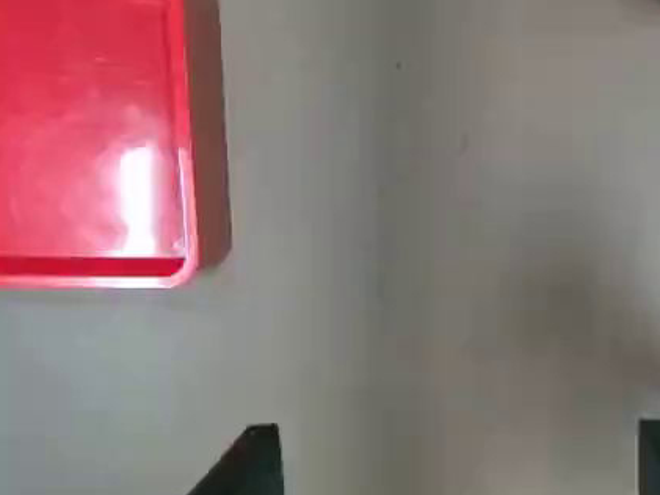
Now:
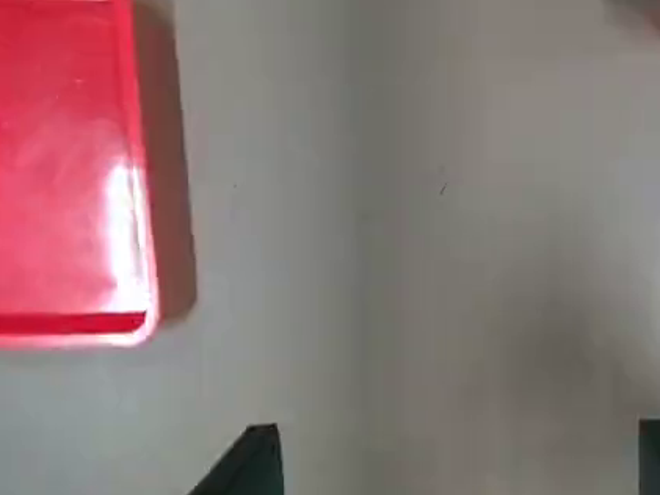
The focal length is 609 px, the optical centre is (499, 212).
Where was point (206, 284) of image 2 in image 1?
[238, 235]
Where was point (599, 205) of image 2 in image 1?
[605, 167]
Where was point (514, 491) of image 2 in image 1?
[521, 435]
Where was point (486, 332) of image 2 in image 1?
[498, 285]
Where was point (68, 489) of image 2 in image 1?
[105, 426]
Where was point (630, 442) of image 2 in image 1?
[630, 390]
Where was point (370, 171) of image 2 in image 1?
[394, 132]
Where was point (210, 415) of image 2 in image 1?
[239, 359]
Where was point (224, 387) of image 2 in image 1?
[253, 333]
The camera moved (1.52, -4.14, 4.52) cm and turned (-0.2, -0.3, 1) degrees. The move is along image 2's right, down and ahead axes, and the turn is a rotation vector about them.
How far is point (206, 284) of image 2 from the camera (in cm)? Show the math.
Same point in image 1: (238, 235)
Lens distortion: small
Without the rotation = (238, 235) rotated by (0.2, 0.3, -1) degrees = (242, 237)
Parallax in y = 237 − 284 = -47 px
Pixels from centre = 237 − 212 = 25 px
Depth = (focal length × move down − pixels from centre × move ahead) ÷ parallax = (609 × (-4.14) − 25 × 4.52) ÷ (-47) = (-2521.26 − 113) ÷ (-47) = -2634.26 ÷ (-47) = 56.0 cm
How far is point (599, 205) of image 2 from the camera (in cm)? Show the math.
Same point in image 1: (605, 167)
Lens distortion: small
Without the rotation = (605, 167) rotated by (0.2, 0.3, -1) degrees = (607, 163)
Parallax in y = 163 − 205 = -42 px
Pixels from centre = 163 − 212 = -49 px
Depth = (focal length × move down − pixels from centre × move ahead) ÷ parallax = (609 × (-4.14) − (-49) × 4.52) ÷ (-42) = (-2521.26 − (-221.48)) ÷ (-42) = -2299.78 ÷ (-42) = 54.8 cm
